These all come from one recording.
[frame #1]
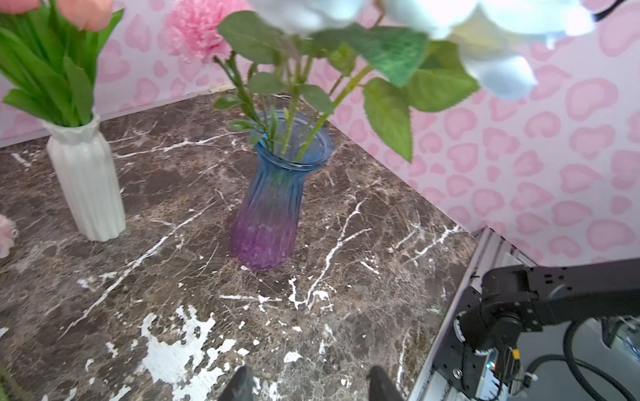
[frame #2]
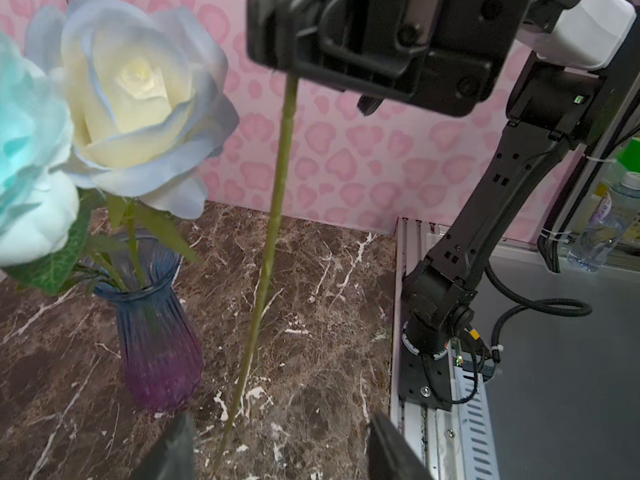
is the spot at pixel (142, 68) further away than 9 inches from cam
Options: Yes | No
No
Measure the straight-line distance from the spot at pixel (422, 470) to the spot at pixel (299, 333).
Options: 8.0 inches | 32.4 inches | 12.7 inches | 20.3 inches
20.3 inches
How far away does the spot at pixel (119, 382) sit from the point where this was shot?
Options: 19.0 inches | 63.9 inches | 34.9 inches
19.0 inches
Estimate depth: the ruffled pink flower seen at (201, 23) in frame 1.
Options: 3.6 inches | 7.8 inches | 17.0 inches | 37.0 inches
7.8 inches
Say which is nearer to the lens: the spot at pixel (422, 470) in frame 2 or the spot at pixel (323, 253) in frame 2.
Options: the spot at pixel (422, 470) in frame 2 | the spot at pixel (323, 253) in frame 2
the spot at pixel (422, 470) in frame 2
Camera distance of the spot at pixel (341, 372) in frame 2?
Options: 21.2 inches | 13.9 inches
21.2 inches
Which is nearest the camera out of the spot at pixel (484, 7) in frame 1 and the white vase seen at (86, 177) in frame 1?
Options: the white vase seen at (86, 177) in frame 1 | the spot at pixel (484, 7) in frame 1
the spot at pixel (484, 7) in frame 1
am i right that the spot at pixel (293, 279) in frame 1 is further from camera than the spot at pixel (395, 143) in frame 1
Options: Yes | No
Yes
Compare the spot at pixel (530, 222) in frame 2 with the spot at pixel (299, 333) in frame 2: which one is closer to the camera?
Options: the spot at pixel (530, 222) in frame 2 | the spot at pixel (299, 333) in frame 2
the spot at pixel (299, 333) in frame 2
